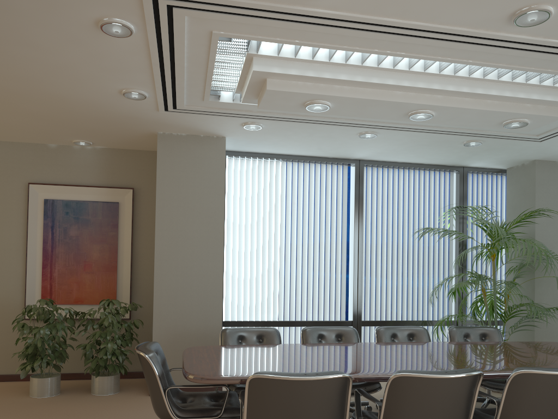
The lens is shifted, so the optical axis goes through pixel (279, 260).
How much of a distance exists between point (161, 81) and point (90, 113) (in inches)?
51.7

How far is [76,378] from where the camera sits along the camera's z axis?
6212mm

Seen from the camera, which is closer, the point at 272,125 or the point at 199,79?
the point at 199,79

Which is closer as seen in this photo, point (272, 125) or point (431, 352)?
point (431, 352)

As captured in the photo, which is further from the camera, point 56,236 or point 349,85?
point 56,236

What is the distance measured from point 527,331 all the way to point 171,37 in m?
5.92

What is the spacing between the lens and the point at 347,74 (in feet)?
12.2

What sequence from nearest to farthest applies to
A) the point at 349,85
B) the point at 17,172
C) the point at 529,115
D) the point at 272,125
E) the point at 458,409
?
the point at 458,409
the point at 349,85
the point at 529,115
the point at 272,125
the point at 17,172

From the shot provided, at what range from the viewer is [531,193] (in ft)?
21.8

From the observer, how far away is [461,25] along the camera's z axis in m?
3.07

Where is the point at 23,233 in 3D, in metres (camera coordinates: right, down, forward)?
(-3.26, -0.34, 6.14)

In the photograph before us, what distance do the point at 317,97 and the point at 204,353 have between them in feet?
7.56

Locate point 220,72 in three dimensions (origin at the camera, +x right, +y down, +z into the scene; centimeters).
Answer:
(-48, -154, 393)

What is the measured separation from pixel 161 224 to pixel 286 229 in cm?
181

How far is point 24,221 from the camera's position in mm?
6144

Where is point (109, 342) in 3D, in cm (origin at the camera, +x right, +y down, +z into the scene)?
(-188, 91, 533)

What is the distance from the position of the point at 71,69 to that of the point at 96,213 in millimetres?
2679

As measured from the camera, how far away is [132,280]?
6391 millimetres

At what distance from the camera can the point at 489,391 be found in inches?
203

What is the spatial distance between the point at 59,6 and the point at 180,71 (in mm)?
1050

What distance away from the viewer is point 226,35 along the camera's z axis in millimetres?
3237

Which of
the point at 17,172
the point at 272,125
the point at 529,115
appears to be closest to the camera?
the point at 529,115

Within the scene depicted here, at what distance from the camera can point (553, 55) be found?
11.2ft
